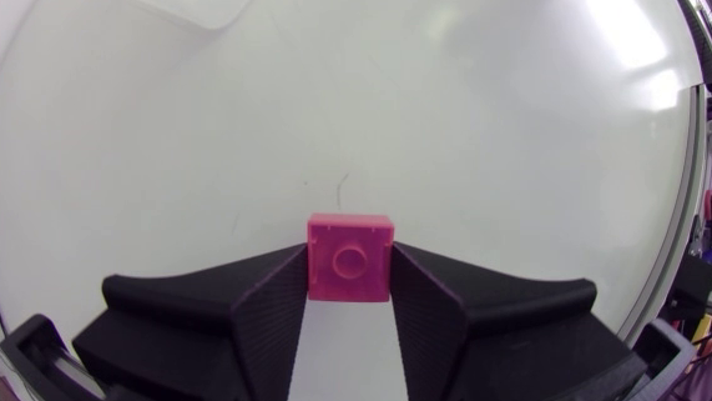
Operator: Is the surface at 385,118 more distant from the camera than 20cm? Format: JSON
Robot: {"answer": false}
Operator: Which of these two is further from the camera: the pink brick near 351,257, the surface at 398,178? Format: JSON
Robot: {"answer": "surface at 398,178"}
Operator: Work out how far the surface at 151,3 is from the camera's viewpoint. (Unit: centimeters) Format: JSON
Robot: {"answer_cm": 14.0}
